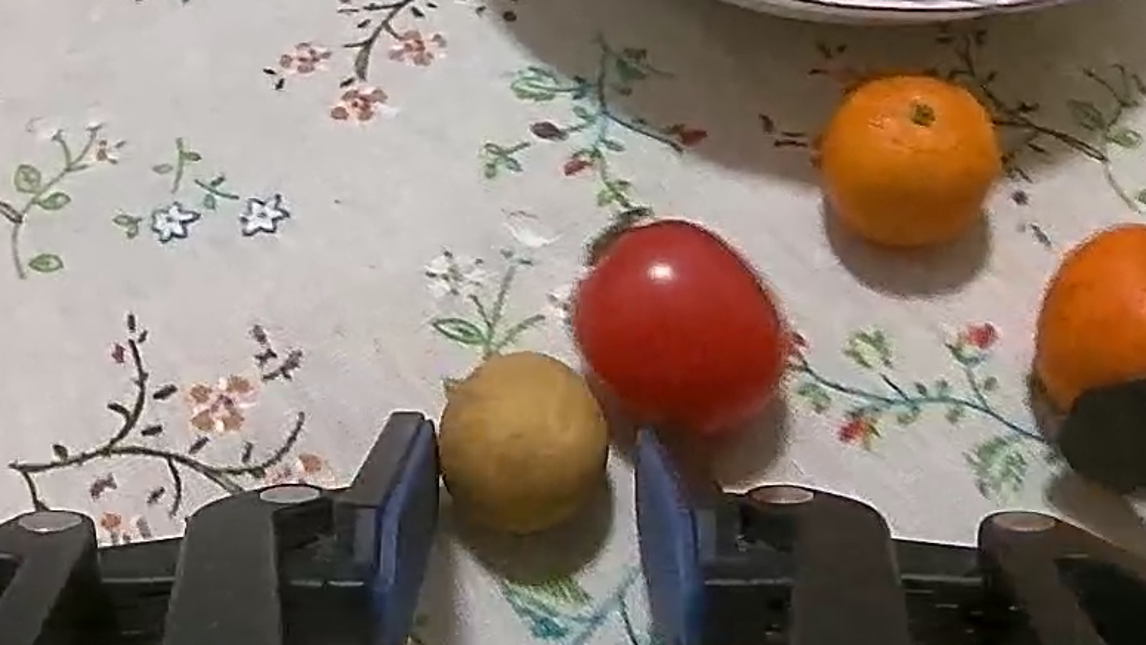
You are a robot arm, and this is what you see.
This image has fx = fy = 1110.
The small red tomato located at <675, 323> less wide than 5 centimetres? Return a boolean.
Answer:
true
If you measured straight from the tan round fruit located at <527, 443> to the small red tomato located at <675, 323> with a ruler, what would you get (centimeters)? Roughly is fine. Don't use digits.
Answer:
three centimetres
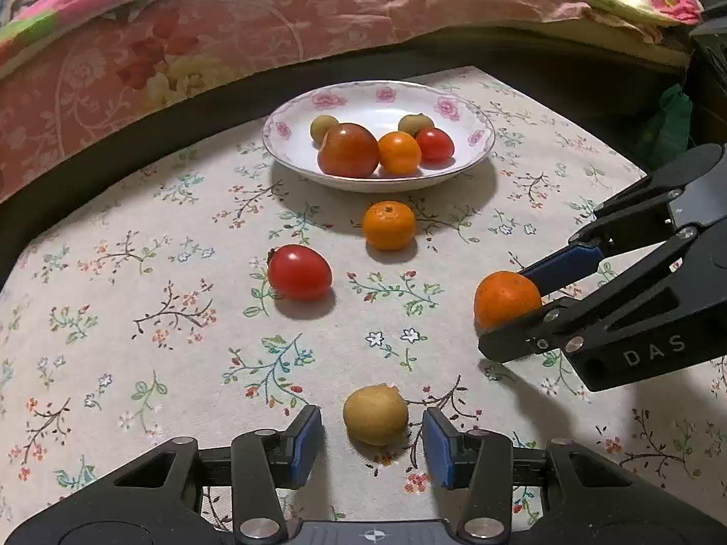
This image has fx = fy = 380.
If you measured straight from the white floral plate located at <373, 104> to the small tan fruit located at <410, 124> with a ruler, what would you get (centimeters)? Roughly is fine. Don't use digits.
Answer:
eight centimetres
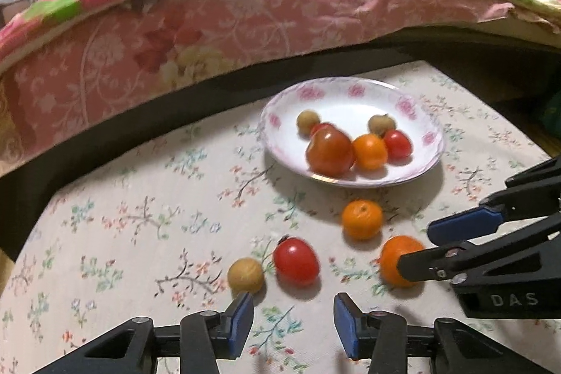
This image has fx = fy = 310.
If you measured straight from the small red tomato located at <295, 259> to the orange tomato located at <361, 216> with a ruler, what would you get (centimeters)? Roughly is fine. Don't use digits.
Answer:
six centimetres
